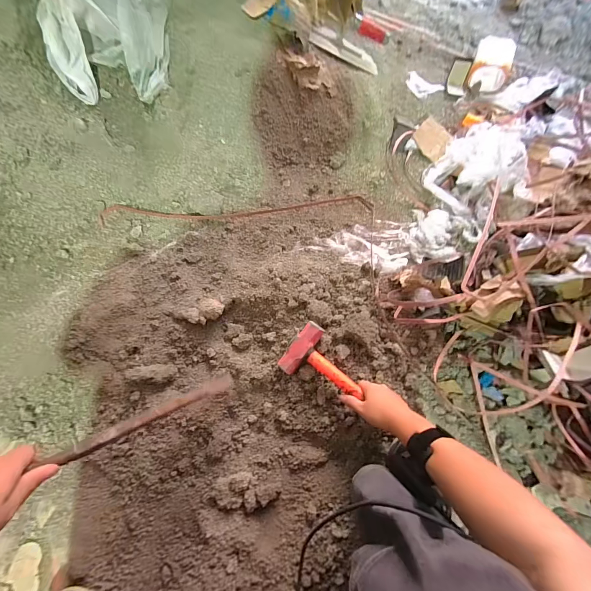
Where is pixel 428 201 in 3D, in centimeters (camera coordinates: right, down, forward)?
(34.6, -24.4, 77.5)

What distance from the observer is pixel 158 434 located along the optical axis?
55.0 centimetres

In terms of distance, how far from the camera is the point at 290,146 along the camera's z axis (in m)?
0.800

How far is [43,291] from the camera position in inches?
25.50

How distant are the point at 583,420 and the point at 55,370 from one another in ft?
3.224

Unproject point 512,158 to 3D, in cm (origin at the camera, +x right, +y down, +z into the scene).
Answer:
(52.0, -32.8, 71.5)

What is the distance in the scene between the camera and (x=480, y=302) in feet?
1.828

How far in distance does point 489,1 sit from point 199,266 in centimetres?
140.9

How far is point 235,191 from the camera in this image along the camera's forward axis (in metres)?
0.749

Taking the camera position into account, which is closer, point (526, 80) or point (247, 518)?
point (247, 518)

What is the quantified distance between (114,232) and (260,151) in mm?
413

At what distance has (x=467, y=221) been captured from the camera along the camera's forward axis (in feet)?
2.312

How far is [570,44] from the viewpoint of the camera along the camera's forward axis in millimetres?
993

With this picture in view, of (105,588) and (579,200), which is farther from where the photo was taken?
(579,200)

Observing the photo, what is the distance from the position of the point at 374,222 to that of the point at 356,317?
27.6 centimetres

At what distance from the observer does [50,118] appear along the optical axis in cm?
67.3

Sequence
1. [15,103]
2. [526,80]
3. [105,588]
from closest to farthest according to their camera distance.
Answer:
[105,588] < [15,103] < [526,80]

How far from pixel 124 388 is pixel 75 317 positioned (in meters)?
0.170

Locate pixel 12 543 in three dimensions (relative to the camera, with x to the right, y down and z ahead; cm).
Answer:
(-51.2, 44.8, 53.9)

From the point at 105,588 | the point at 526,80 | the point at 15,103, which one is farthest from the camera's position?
the point at 526,80

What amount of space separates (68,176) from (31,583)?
2.609ft

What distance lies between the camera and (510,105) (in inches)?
34.31

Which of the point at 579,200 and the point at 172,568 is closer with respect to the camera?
the point at 172,568
